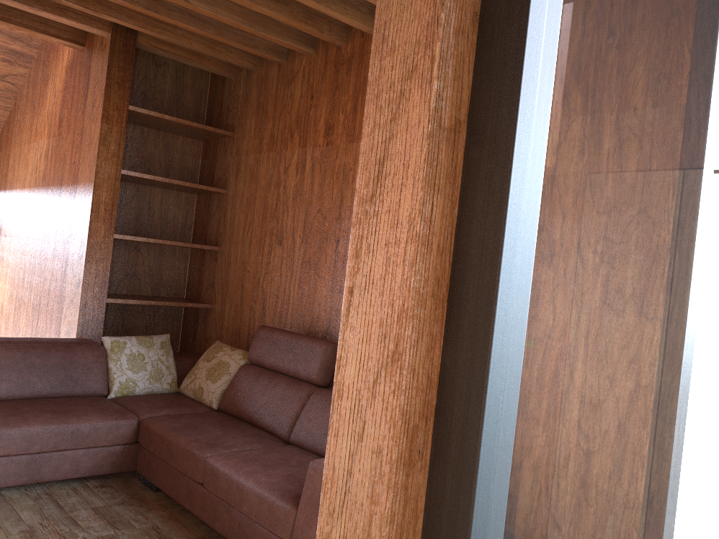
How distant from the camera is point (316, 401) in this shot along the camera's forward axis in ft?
9.31

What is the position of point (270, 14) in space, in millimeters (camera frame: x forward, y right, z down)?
(3116, -432, -1239)

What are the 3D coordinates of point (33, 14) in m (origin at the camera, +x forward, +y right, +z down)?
(3.79, -1.91, -1.50)

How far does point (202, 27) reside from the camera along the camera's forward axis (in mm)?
3455

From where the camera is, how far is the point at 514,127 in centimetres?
61

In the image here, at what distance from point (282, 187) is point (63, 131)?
1.57 meters

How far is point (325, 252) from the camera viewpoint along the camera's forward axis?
11.1 ft

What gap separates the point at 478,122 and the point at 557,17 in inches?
4.8

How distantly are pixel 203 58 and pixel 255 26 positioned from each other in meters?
0.84

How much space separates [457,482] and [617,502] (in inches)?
6.0

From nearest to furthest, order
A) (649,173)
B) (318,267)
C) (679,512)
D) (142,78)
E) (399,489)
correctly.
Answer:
(679,512) → (649,173) → (399,489) → (318,267) → (142,78)

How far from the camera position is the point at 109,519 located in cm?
257

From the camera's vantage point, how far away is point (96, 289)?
3.70m

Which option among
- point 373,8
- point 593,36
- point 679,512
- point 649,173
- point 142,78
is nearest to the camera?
point 679,512

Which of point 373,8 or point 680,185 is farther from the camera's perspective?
point 373,8

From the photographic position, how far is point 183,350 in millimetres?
4465

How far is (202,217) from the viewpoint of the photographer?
4.43 m

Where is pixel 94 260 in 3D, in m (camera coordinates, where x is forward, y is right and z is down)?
(3.68, -1.51, -0.05)

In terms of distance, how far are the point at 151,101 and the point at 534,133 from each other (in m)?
4.08

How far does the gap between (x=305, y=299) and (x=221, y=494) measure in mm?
1268

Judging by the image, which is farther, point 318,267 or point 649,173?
point 318,267

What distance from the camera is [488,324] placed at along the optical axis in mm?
609

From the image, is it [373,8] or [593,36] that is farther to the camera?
[373,8]
